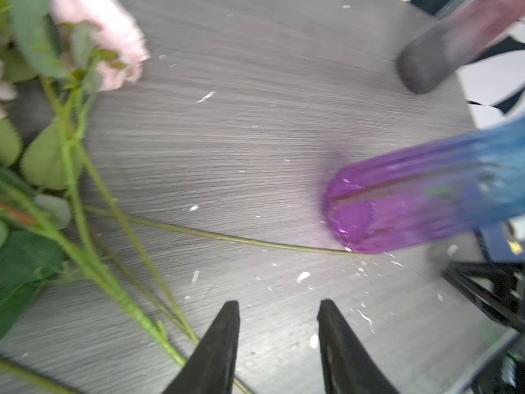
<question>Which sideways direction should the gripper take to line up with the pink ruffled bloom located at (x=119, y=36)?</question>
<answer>left</answer>
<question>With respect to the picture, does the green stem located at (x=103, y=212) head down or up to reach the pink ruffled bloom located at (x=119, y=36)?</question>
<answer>up</answer>
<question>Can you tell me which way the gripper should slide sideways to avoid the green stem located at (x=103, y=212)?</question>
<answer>right</answer>
